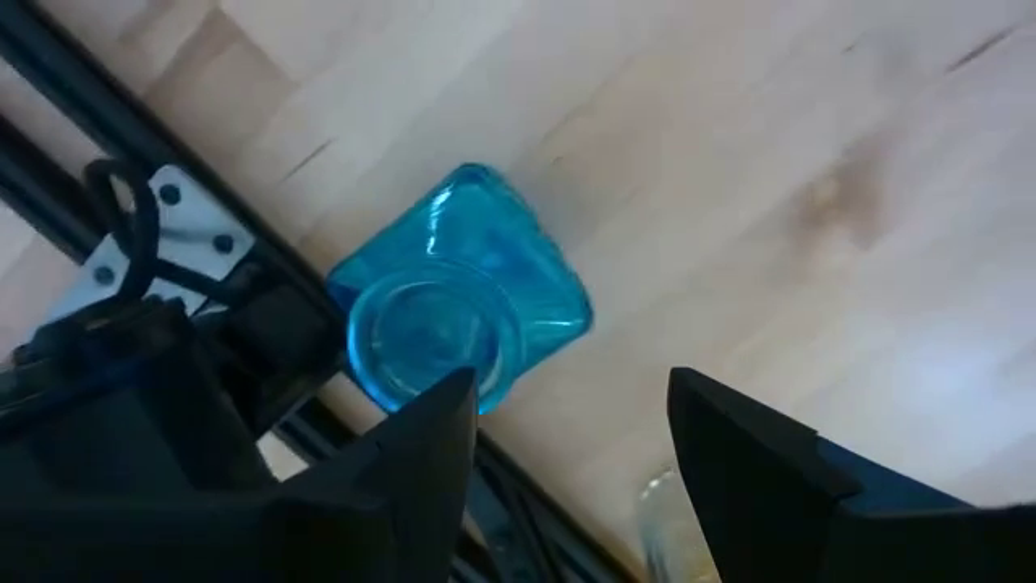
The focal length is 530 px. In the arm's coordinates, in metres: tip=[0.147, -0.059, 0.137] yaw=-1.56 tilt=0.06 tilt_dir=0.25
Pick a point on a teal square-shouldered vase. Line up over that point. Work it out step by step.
Teal square-shouldered vase: pixel (454, 308)
Spot straight below the gripper: (559, 310)
Offset right in the picture: about -0.029 m
Offset up in the picture: about 0.005 m
Picture right, in the arm's axes = (cos(yaw), sin(yaw)) = (cos(-1.56), sin(-1.56)) = (0.011, -1.000)
Picture up, in the arm's axes = (-sin(yaw), cos(yaw)) = (1.000, 0.011)
Move = offset right * picture right + offset up * picture up = -0.029 * (0.011, -1.000) + 0.005 * (1.000, 0.011) = (0.005, 0.029) m
New position = tip + move = (0.147, -0.059) + (0.005, 0.029) = (0.152, -0.030) m
Distance to move = sqrt(0.005^2 + 0.029^2) = 0.029 m
Lined up already (within 0.02 m)? 0.029 >= 0.02, so no
